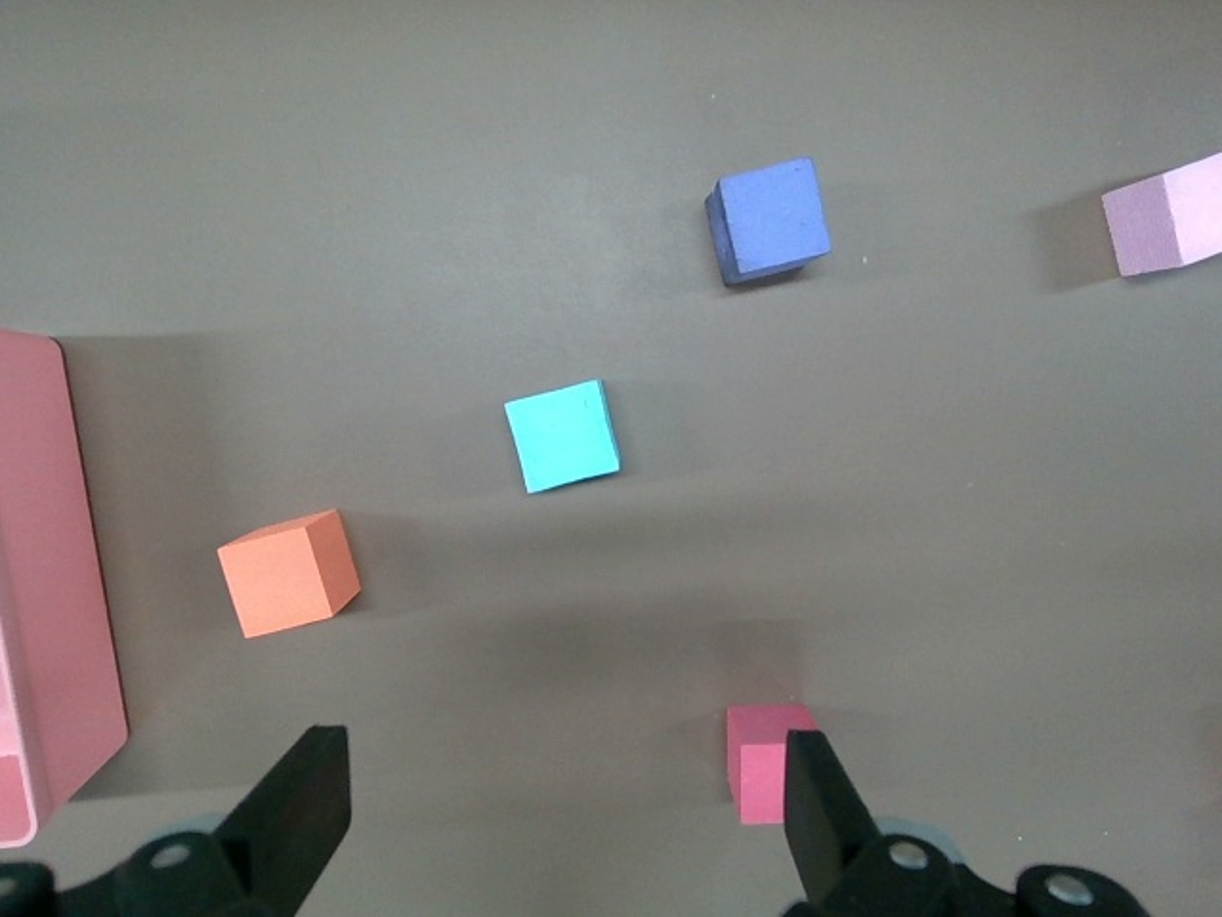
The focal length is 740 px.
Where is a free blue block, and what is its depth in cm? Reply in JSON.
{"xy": [766, 211], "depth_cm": 45.2}
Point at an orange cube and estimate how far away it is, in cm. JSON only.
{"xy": [291, 572], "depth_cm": 47.2}
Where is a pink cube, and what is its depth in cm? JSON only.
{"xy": [757, 730], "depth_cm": 52.0}
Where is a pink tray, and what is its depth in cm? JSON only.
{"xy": [62, 698], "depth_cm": 47.7}
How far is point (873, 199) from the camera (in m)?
0.510
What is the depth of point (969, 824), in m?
0.574
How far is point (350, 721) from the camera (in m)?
0.555
